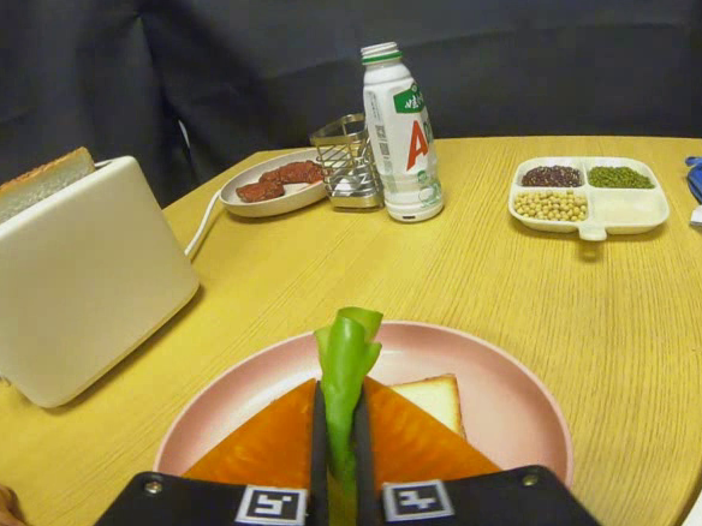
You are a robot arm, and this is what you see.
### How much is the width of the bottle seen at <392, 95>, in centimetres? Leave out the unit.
2.5

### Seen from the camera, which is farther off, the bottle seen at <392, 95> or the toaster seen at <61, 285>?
bottle

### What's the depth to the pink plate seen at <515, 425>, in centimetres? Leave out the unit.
6.9

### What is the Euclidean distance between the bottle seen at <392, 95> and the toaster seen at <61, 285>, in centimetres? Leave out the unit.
14.5

